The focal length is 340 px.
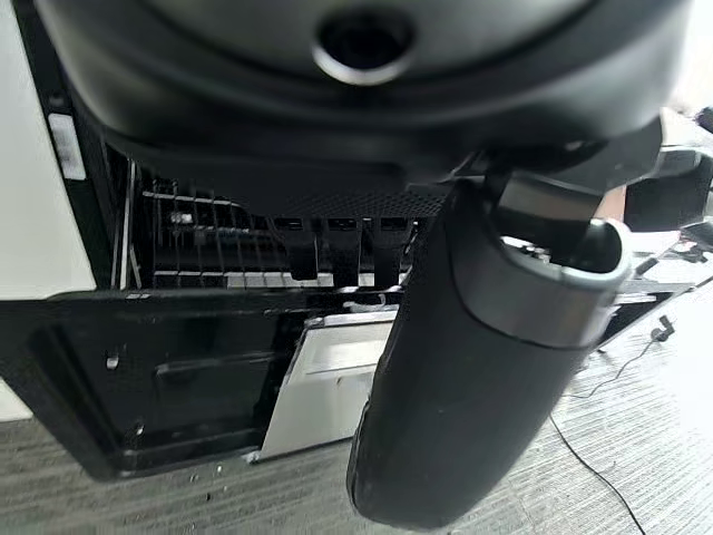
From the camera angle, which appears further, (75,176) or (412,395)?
(75,176)

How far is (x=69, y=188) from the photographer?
30.1cm

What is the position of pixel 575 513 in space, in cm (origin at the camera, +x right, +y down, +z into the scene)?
(48.8, 55.7, 81.1)

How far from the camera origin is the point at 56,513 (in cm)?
50.2

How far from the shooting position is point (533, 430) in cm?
6.3

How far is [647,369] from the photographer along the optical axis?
1.237 meters

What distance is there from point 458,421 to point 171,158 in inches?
2.69

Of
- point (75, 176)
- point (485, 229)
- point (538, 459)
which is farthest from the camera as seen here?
point (538, 459)

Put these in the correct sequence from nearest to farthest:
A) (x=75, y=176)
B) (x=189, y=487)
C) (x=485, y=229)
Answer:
(x=485, y=229) < (x=75, y=176) < (x=189, y=487)

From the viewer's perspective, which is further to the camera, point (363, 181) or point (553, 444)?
point (553, 444)

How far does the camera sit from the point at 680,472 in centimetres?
97.7

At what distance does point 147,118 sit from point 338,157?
1.10 inches

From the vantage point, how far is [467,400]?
61 mm

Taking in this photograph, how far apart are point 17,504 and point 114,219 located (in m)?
0.510

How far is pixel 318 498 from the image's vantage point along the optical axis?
63.8 centimetres

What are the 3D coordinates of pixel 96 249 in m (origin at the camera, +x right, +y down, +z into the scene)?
(-0.294, -0.035, 0.357)

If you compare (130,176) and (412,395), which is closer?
(412,395)

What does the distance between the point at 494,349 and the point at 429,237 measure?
2.3 centimetres

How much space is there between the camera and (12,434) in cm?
54.1

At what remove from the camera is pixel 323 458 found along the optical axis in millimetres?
687

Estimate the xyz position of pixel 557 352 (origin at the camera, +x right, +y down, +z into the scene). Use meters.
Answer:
(0.030, 0.011, 0.054)

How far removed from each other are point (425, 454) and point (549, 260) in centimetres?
4.5

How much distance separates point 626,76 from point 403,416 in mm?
65
